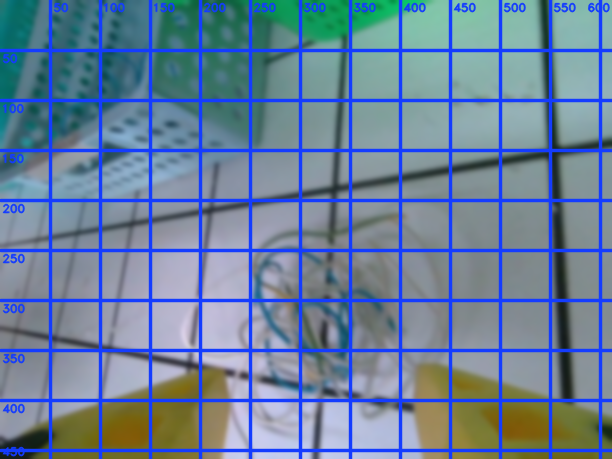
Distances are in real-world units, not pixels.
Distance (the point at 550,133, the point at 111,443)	17.1 centimeters
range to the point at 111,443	6.9 centimeters
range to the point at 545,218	14.8 centimeters
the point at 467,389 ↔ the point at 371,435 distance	10.9 centimeters
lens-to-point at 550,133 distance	15.4 centimeters
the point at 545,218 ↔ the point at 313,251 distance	10.7 centimeters
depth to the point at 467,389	7.5 centimeters
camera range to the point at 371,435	16.8 centimeters
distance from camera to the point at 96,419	6.8 centimeters
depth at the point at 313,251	21.1 centimeters
